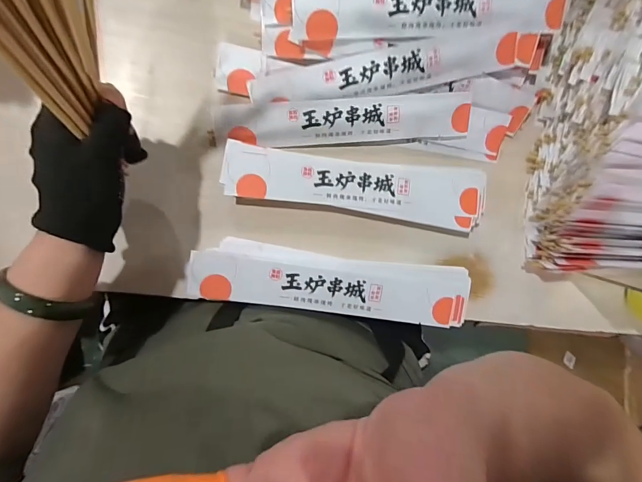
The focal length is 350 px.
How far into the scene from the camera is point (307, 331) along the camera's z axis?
36.0 cm

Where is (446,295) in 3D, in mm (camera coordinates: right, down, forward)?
(137, 60, 388)

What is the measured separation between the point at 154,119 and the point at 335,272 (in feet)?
0.812

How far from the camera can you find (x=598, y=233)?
37.3 centimetres

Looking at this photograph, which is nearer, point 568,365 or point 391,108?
point 391,108

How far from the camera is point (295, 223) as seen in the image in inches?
15.35

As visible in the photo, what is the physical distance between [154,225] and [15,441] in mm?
210

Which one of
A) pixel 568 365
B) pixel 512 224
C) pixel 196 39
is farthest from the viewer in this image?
pixel 568 365

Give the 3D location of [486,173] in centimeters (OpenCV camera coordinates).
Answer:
(19.5, -8.0, 41.8)

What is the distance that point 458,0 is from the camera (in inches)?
13.60

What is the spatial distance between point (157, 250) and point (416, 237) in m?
0.292

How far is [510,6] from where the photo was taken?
1.152 feet

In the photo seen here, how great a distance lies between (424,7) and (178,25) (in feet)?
0.832

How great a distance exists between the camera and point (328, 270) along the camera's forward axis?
37.1 centimetres

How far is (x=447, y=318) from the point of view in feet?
1.265

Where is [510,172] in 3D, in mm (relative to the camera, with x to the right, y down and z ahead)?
(227, -81, 423)

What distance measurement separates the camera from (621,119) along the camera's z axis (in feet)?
1.057

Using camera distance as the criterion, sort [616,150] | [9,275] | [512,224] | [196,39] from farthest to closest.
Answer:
1. [512,224]
2. [196,39]
3. [616,150]
4. [9,275]

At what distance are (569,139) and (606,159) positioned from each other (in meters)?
0.057

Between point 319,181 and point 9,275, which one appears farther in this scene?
point 319,181

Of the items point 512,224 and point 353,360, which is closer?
point 353,360

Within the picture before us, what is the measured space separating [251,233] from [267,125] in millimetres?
116

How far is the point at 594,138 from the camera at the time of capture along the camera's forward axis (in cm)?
34.5
